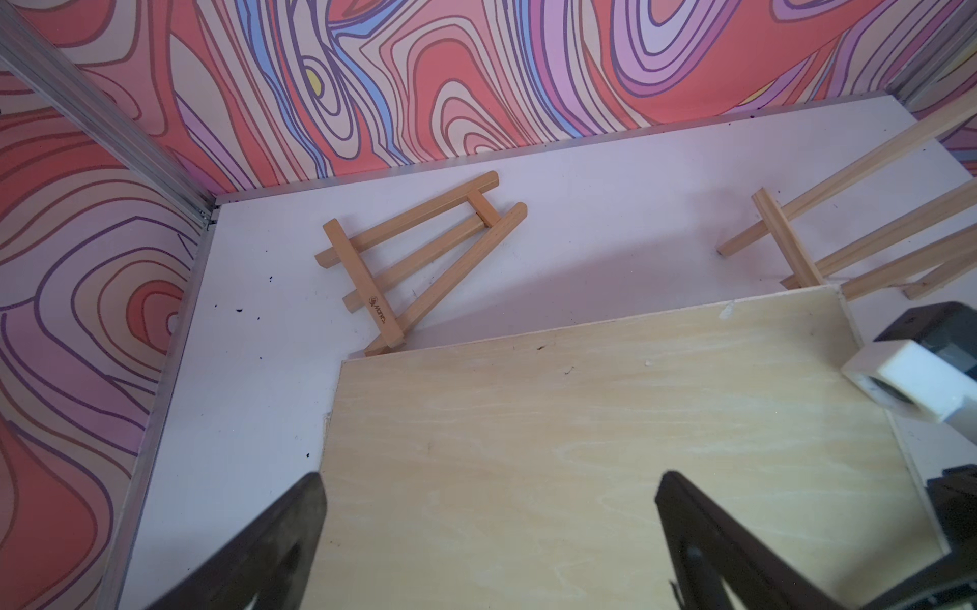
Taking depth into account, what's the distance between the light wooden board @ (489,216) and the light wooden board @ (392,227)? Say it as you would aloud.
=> Six inches
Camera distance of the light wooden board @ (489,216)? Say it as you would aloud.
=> Eighteen inches
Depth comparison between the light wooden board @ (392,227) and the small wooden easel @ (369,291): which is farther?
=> The light wooden board
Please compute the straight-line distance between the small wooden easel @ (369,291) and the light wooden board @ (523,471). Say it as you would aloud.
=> Ten inches
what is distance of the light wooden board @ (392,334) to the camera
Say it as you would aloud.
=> Fifteen inches
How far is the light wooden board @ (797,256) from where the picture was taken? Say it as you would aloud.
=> Fourteen inches
